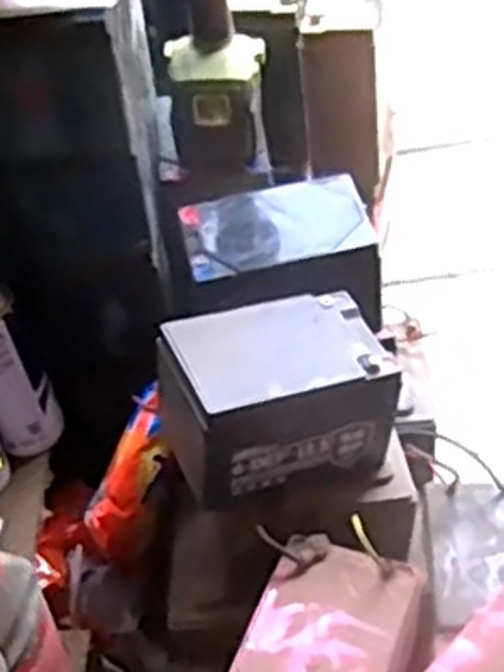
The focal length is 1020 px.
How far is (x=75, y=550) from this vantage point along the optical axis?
859mm

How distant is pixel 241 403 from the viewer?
0.669 m

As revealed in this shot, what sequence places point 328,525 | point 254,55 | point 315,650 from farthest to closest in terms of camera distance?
point 254,55
point 328,525
point 315,650

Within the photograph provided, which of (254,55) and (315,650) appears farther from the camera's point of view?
(254,55)

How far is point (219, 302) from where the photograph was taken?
0.843 meters

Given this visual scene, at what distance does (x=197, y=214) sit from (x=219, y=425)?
9.50 inches

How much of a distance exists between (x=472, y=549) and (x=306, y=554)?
0.601 feet

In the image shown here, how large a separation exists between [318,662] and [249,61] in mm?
522

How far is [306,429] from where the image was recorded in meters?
0.705

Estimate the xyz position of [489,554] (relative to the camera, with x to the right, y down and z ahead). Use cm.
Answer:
(19.1, 17.6, 79.8)

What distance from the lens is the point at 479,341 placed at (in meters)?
1.404

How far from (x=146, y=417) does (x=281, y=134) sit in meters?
0.445

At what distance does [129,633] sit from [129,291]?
0.911 ft

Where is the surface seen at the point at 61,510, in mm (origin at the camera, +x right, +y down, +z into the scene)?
(-161, 148, 873)

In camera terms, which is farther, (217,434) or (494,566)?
(494,566)

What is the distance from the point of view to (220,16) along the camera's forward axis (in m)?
0.894

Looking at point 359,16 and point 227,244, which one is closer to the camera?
point 227,244

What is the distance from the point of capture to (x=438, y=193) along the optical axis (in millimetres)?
1505

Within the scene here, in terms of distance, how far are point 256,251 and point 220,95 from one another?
0.146 m

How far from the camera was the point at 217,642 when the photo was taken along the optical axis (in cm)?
81.3

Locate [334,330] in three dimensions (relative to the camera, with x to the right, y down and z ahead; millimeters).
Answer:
(59, -3, 729)

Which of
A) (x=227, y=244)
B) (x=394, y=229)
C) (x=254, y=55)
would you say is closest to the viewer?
(x=227, y=244)

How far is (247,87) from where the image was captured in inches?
34.81
